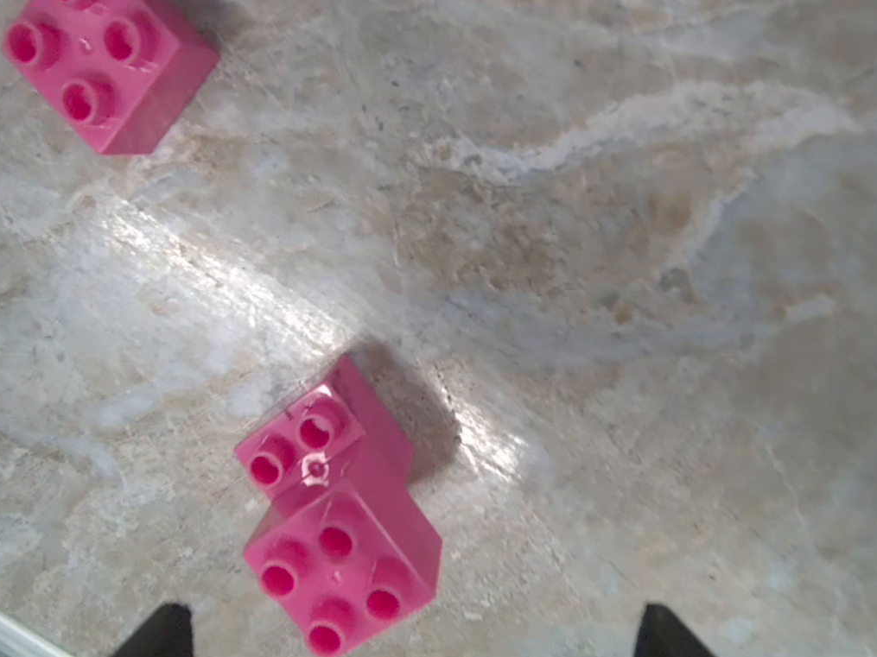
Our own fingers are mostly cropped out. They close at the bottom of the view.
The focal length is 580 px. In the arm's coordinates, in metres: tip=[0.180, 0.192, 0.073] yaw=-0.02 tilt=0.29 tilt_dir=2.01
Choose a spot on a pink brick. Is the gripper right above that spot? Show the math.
Pink brick: at (341, 567)
Spot straight below the gripper: (460, 454)
Gap right in the image ≈ -0.022 m
Gap up in the image ≈ -0.008 m
Image right, in the arm's axes = (cos(yaw), sin(yaw)) = (cos(-0.02), sin(-0.02)) = (1.000, -0.020)
Image up, in the arm's axes = (-sin(yaw), cos(yaw)) = (0.020, 1.000)
Move = gap right × image right + gap up × image up = -0.022 × (1.000, -0.020) + (-0.008) × (0.020, 1.000) = (-0.022, -0.008) m
New position = tip + move = (0.180, 0.192) + (-0.022, -0.008) = (0.158, 0.184) m
Length of the move = √((-0.022)² + (-0.008)²) = 0.023 m
Lined up (within 0.02 m)? 0.023 ≥ 0.02, so no
